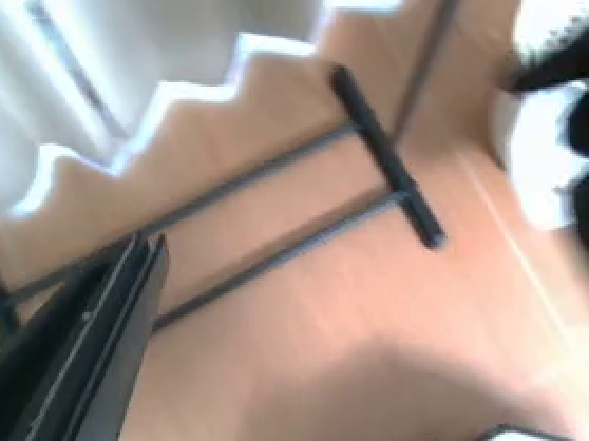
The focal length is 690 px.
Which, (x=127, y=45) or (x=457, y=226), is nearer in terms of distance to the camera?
(x=127, y=45)

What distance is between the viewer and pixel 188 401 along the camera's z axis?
1.239m

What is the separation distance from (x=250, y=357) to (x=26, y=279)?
425 millimetres

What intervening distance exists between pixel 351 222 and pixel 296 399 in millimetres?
345

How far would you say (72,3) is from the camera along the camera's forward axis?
0.928 metres

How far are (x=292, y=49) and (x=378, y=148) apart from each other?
0.273m

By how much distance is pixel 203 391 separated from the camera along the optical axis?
48.98 inches

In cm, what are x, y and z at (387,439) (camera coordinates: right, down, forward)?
(17.0, 39.9, 122.1)

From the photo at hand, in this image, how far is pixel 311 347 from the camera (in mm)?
1266

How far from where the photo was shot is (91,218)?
52.20 inches

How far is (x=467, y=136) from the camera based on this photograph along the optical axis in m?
1.381

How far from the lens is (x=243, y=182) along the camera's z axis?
1331 millimetres

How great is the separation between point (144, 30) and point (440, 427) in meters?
0.846

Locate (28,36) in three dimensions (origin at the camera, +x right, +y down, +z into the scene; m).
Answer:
(-0.322, -0.223, 0.905)

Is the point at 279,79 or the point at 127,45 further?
the point at 279,79

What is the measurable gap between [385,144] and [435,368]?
1.425 ft

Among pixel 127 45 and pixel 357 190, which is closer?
pixel 127 45

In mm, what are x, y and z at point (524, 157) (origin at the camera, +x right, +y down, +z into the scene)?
(352, -97, 1035)

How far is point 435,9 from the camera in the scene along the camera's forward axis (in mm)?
1457

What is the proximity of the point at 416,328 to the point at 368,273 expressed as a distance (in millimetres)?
138

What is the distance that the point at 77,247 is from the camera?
131.0 centimetres
